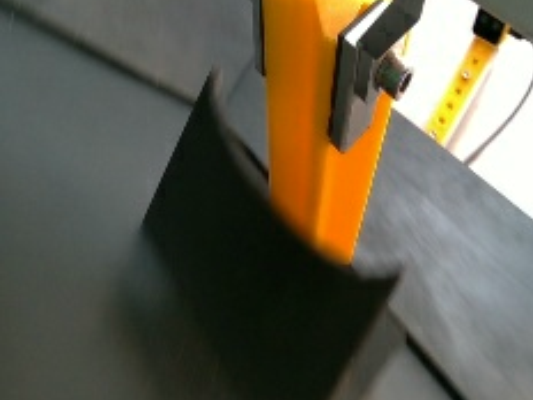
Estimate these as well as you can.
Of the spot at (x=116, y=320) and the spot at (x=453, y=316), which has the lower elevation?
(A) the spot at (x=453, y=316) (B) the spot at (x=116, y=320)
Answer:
B
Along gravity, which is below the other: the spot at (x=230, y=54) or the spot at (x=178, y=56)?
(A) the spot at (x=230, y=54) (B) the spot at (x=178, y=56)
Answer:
B
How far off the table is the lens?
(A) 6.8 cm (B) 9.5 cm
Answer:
B
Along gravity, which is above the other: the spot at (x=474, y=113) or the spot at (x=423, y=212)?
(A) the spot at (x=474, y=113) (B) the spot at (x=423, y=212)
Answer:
A
